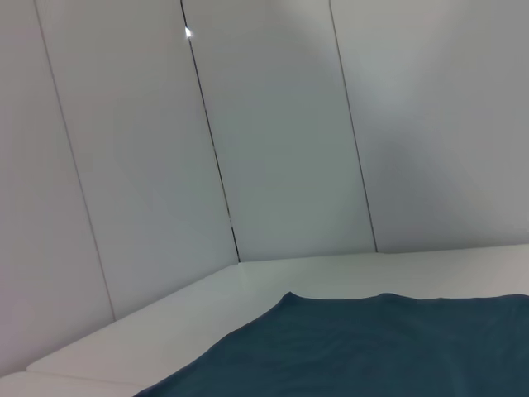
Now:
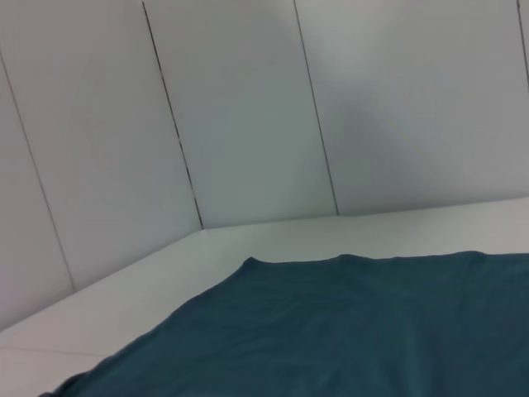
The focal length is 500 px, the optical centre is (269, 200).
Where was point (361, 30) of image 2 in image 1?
[403, 70]
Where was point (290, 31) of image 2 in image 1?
[332, 71]
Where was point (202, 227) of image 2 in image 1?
[239, 259]
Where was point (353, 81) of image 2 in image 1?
[394, 119]
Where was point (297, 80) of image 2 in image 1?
[337, 118]
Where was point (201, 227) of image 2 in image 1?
[238, 259]
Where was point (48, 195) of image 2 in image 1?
[94, 225]
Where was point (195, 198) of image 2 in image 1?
[233, 231]
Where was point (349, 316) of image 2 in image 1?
[393, 357]
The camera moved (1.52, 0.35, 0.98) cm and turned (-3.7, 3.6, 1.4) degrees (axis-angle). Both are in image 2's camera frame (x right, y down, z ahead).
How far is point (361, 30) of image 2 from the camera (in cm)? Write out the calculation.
Match in image 1: (403, 70)
Lens distortion: small
Without the rotation = (403, 70) rotated by (3.7, -3.6, -1.4) degrees = (368, 34)
Shift in x = 368 - 361 = 7 px, too small to triangulate
Depth by eye: about 94.0 cm
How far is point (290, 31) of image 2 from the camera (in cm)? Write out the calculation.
Match in image 1: (332, 71)
Lens distortion: small
Without the rotation = (332, 71) rotated by (3.7, -3.6, -1.4) degrees = (298, 36)
Shift in x = 298 - 290 = 8 px, too small to triangulate
Depth by eye: about 101.5 cm
